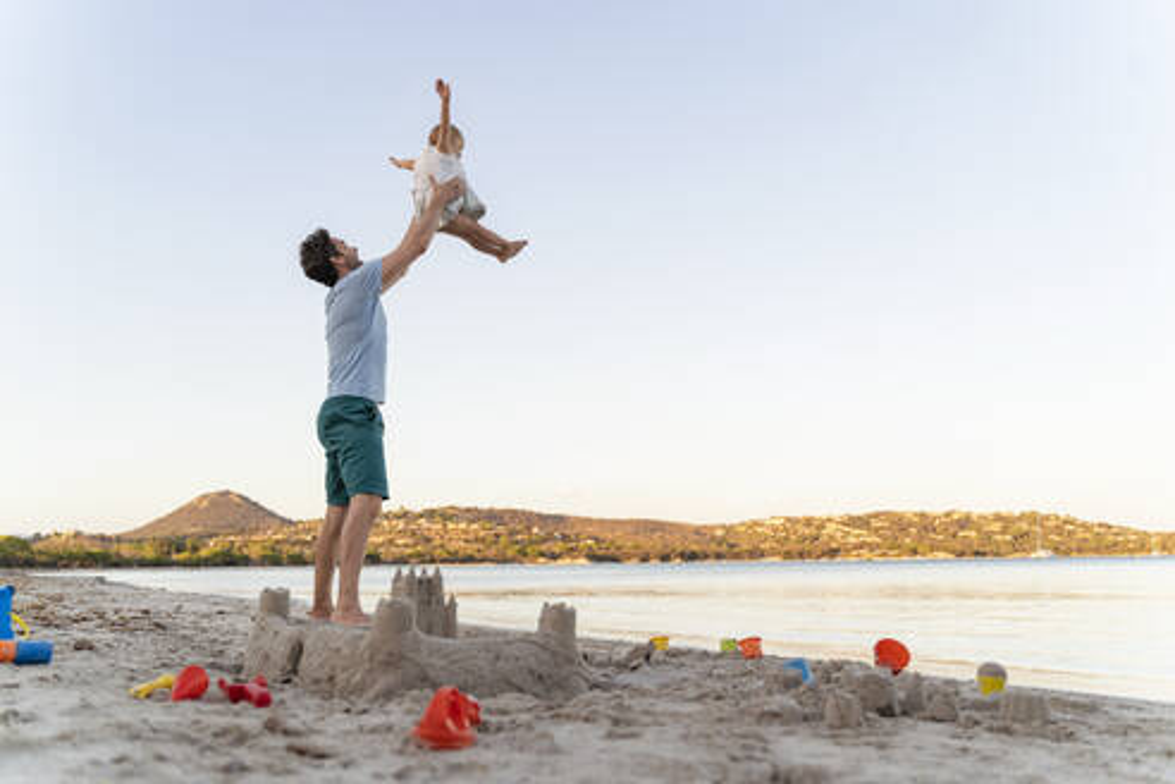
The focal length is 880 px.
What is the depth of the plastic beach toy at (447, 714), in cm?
274.0
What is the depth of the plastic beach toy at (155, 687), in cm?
366.5
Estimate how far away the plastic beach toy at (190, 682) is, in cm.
362.5
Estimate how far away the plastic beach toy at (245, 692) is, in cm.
356.1
